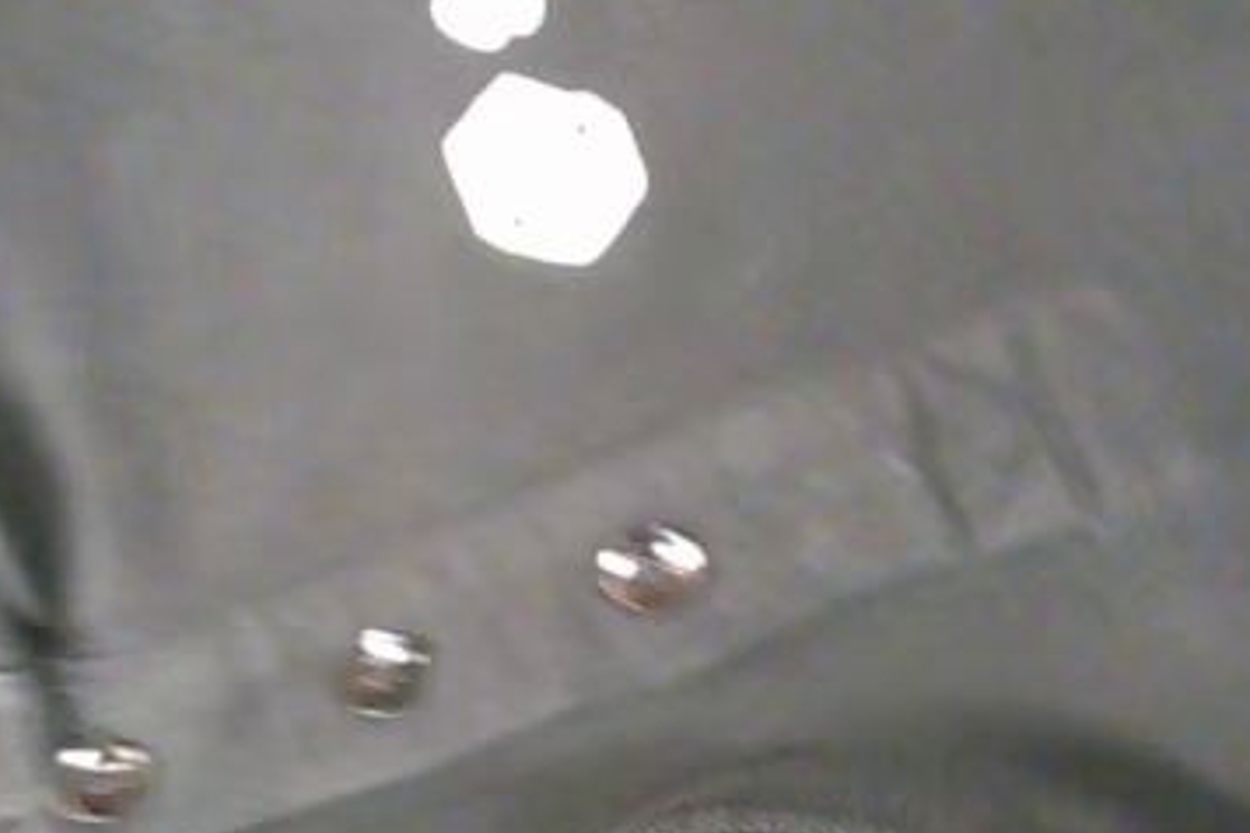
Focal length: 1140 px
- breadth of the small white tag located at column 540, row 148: 0.027 m
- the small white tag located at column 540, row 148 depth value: 0.150 m
